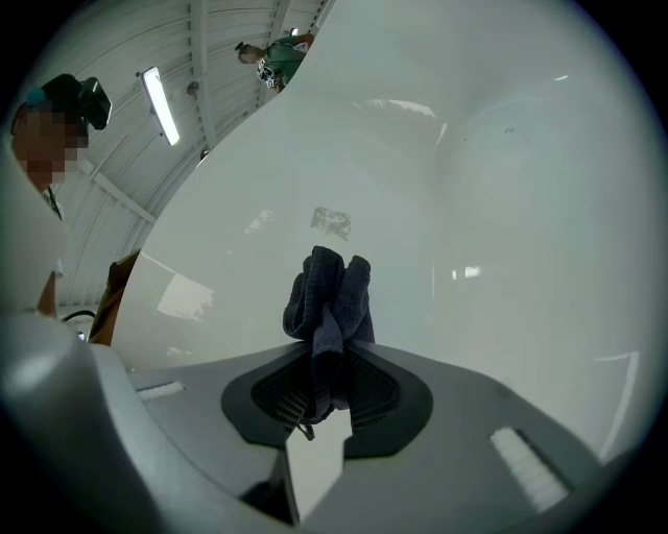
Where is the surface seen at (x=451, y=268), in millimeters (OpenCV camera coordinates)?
(198, 4, 231)

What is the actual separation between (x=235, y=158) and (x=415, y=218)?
1.090 ft

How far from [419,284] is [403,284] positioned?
0.091 feet

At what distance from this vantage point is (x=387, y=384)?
6.1 cm

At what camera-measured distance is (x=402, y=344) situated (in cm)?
20.1

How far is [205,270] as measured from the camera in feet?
0.545

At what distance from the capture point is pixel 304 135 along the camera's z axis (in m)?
0.263

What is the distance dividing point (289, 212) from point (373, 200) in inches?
5.58

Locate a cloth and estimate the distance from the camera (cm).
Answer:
[333, 293], 10.8 cm

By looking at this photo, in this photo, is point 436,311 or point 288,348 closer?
point 288,348

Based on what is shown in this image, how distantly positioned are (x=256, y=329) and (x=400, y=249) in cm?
23.6

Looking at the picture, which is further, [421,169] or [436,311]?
[421,169]

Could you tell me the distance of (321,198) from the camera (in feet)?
0.775

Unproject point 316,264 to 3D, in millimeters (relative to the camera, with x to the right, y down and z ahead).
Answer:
(-12, -1, 109)

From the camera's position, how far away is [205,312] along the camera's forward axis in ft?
0.516

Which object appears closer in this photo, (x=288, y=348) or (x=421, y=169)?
(x=288, y=348)

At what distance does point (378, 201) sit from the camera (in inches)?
10.15

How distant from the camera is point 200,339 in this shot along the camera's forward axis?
148mm
